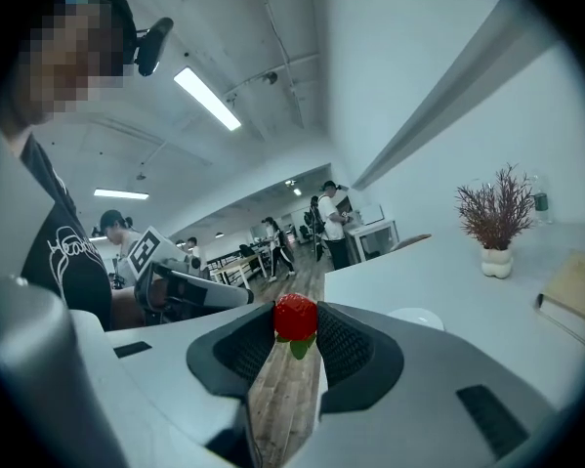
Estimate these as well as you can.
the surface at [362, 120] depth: 1.2 metres
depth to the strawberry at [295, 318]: 0.1 metres
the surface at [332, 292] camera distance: 0.6 metres
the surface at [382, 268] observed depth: 0.6 metres
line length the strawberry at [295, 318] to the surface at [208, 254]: 5.5 metres
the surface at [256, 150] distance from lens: 3.0 metres
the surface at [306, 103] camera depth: 2.1 metres
